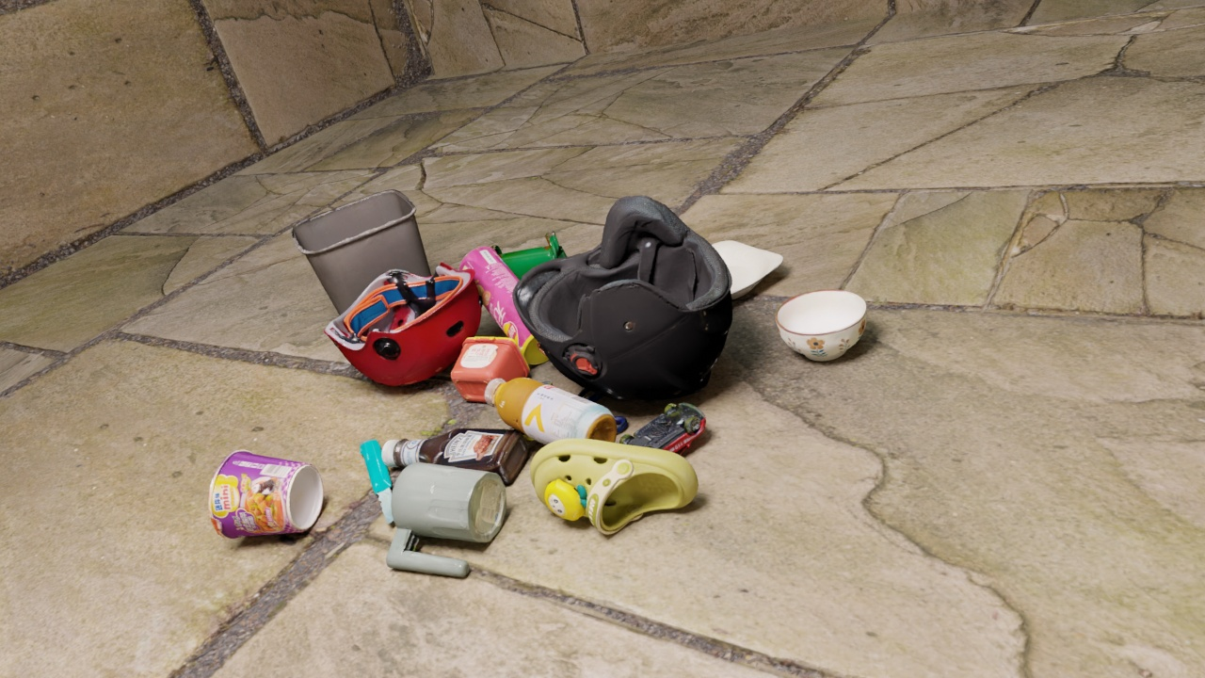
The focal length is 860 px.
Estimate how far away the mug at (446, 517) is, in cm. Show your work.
Edges: (391, 514), (507, 514)
Physical size ≈ 12.9 cm
Size in the image = 507 − 391 = 116 px
Distance from the camera = focal length × physical size ÷ size in the image = 860 × 12.9 ÷ 116 = 95.6 cm
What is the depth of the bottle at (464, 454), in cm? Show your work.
Edges: (382, 452), (528, 457)
Physical size ≈ 18.6 cm
Size in the image = √((528 − 382)² + (457 − 452)²) = 146 px
Distance from the camera = focal length × physical size ÷ size in the image = 860 × 18.6 ÷ 146 = 109.6 cm
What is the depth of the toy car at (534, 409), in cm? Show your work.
Edges: (538, 382), (536, 441)
Physical size ≈ 7.6 cm
Size in the image = √((538 − 536)² + (441 − 382)²) = 59 px
Distance from the camera = focal length × physical size ÷ size in the image = 860 × 7.6 ÷ 59 = 110.8 cm
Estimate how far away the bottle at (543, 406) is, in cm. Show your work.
Edges: (486, 389), (615, 441)
Physical size ≈ 16.7 cm
Size in the image = √((615 − 486)² + (441 − 389)²) = 139 px
Distance from the camera = focal length × physical size ÷ size in the image = 860 × 16.7 ÷ 139 = 103.3 cm
